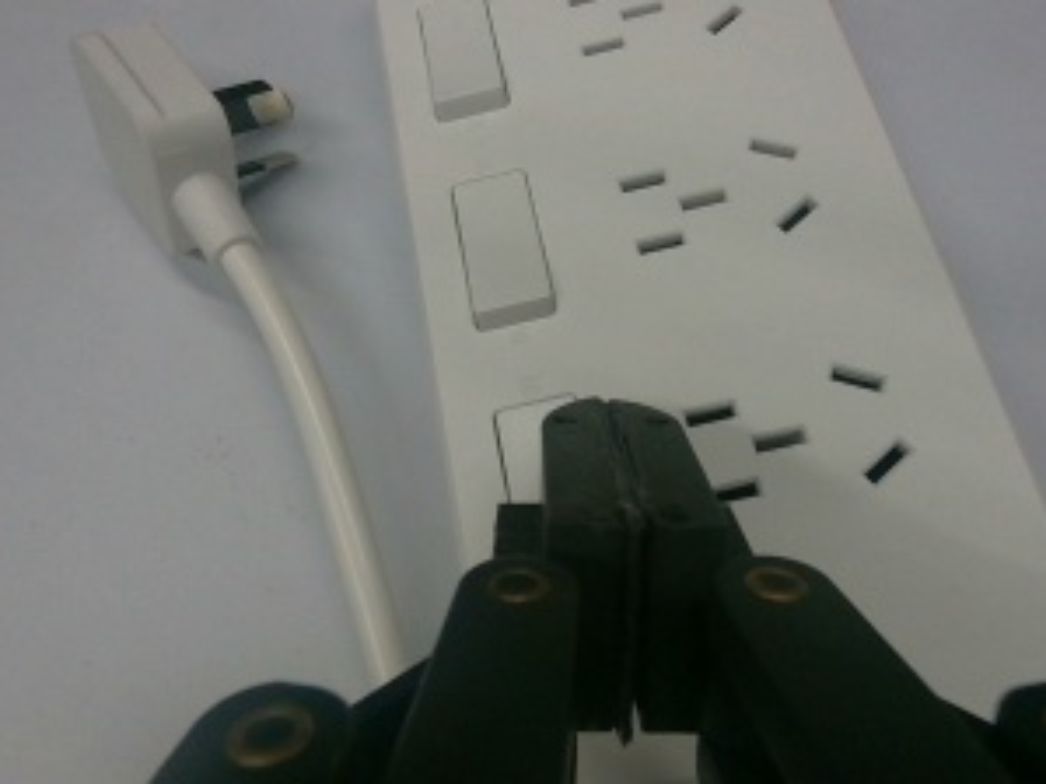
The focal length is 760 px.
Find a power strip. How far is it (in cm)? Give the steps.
Pixel: (676, 253)
Opposite edges: (439, 394), (962, 315)
Size in the image = sqrt((962 - 439)**2 + (394 - 315)**2) = 529 px
Actual size ~ 8.3 cm
Distance from the camera = focal length * actual size / size in the image = 760 * 8.3 / 529 = 11.9 cm
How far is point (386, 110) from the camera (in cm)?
17.6
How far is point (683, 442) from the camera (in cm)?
8.7
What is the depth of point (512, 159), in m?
0.138
